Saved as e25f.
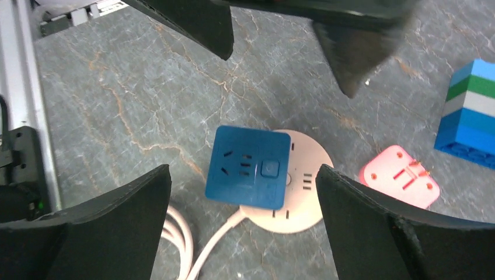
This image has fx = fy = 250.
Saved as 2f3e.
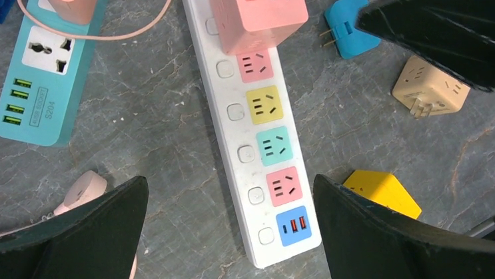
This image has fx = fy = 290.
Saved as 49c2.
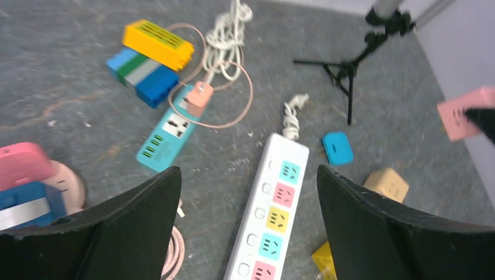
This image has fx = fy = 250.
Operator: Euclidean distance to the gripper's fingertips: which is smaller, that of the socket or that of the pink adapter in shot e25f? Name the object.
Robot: The socket.
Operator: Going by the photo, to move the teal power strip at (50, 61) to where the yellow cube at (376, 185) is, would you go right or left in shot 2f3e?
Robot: Right.
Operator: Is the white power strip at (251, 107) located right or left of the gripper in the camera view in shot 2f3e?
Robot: Right.
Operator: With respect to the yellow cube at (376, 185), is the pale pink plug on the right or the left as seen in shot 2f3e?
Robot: Left.
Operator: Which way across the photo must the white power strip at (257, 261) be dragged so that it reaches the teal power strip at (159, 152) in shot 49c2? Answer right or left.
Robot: Left.
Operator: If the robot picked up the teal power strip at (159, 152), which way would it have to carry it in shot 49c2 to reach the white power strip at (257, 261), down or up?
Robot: Down.
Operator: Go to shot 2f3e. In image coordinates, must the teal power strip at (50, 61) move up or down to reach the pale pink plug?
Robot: Up.
